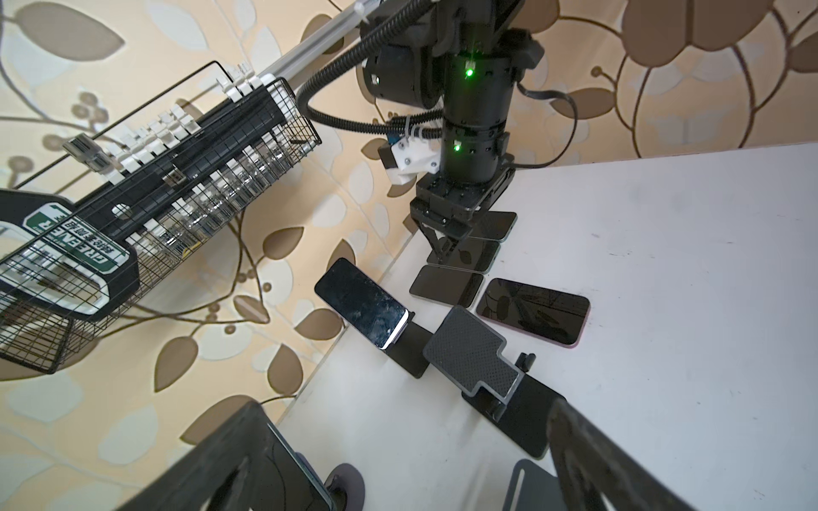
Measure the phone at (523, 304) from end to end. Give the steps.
True size ≈ 14.6 cm
Endpoints: (485, 292), (583, 324)
Size in the image = √((583 − 485)² + (324 − 292)²) = 103 px
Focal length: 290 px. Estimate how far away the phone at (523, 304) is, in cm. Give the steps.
Distance = focal length × true size / size in the image = 290 × 14.6 / 103 = 41.1 cm
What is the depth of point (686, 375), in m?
0.283
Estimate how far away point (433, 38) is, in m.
0.200
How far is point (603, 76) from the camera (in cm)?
49.5
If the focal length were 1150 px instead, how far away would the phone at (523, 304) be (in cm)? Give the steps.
Distance = focal length × true size / size in the image = 1150 × 14.6 / 103 = 163.0 cm
